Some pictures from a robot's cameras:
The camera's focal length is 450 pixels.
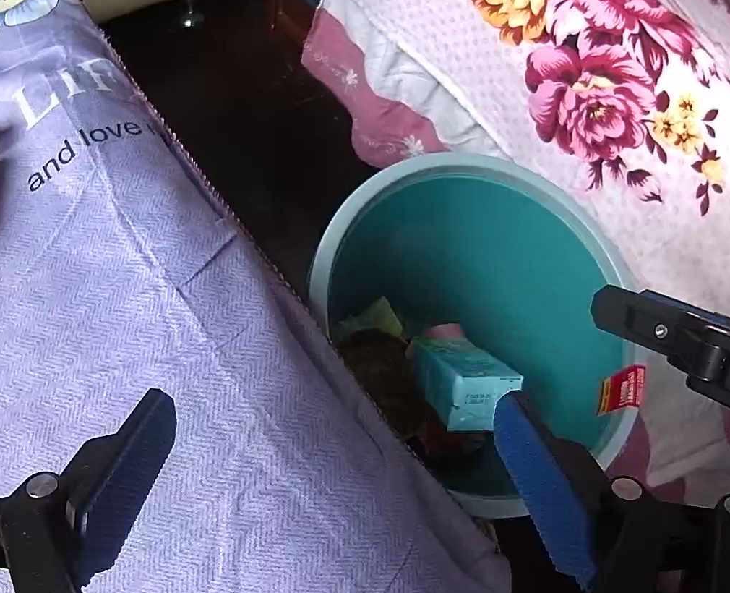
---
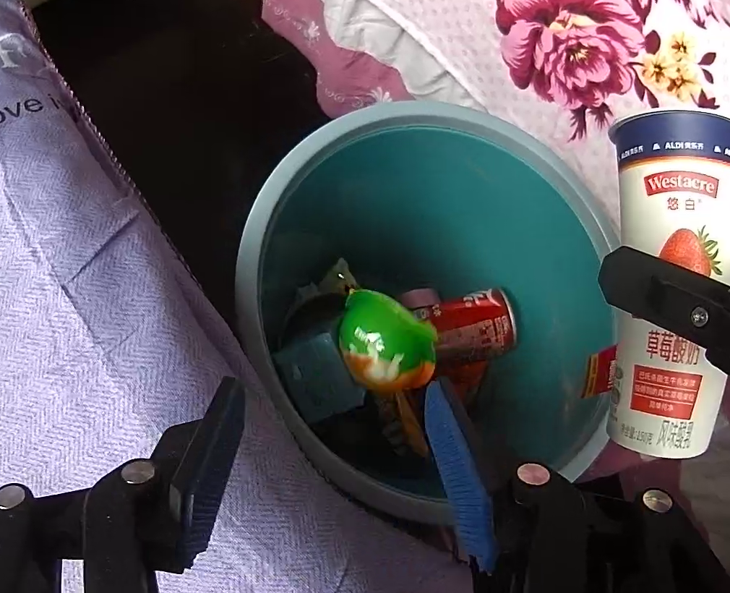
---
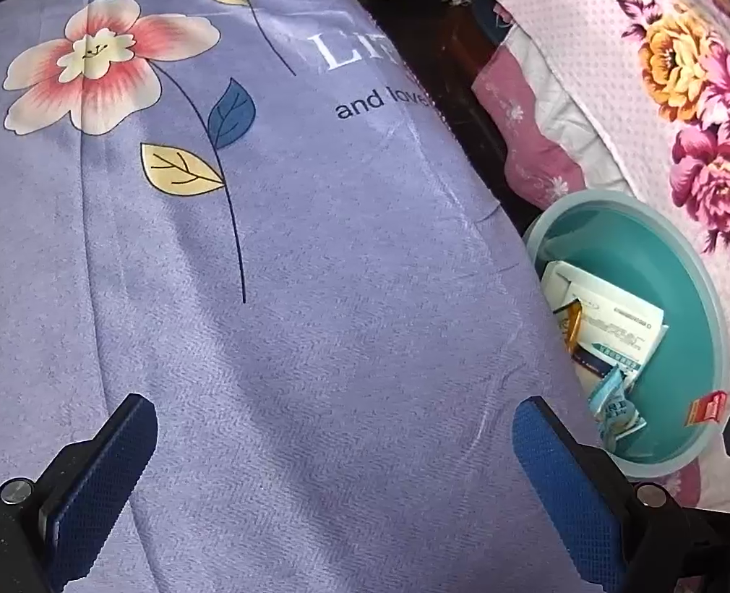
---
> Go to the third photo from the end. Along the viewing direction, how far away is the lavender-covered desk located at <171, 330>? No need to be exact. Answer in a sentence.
The distance from the camera to the lavender-covered desk located at <171, 330> is 15cm.
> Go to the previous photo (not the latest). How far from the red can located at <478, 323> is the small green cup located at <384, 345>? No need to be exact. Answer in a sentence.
The real-world distance between the small green cup located at <384, 345> and the red can located at <478, 323> is approximately 11cm.
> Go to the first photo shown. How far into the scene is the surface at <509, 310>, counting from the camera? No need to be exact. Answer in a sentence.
Seen from the camera, the surface at <509, 310> lies at a depth of 41cm.
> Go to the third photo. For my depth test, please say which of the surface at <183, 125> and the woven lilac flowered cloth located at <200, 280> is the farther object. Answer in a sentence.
As for the surface at <183, 125> and the woven lilac flowered cloth located at <200, 280>, the farther away is the surface at <183, 125>.
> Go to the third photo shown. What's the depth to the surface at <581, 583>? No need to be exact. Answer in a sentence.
From the lens, the surface at <581, 583> is about 16cm away.
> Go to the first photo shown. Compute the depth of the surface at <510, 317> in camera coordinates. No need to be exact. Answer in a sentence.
Relative to the camera, the surface at <510, 317> sits at a depth of 41cm.
